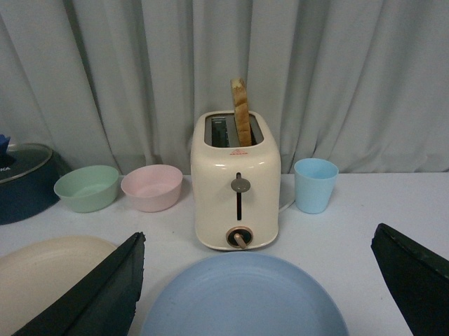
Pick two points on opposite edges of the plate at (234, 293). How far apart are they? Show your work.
Physical size ≈ 19.7 cm
Edges: (161, 293), (326, 293)
Size in pixels = 326 - 161 = 165 px
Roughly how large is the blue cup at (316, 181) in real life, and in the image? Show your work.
Physical size ≈ 9.8 cm
Edges: (316, 158), (316, 213)
Size in pixels = 213 - 158 = 55 px
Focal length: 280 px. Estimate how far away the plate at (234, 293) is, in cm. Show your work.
Depth = focal length * physical size / size in pixels = 280 * 19.7 / 165 = 33.4 cm
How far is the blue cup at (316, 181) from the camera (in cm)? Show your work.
Depth = focal length * physical size / size in pixels = 280 * 9.8 / 55 = 49.9 cm
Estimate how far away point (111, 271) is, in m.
0.076
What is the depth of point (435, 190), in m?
0.553
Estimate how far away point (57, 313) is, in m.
0.062
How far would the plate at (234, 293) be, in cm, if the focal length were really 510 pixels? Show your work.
Depth = focal length * physical size / size in pixels = 510 * 19.7 / 165 = 60.9 cm
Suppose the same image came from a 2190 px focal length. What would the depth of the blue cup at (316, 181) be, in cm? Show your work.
Depth = focal length * physical size / size in pixels = 2190 * 9.8 / 55 = 390.2 cm
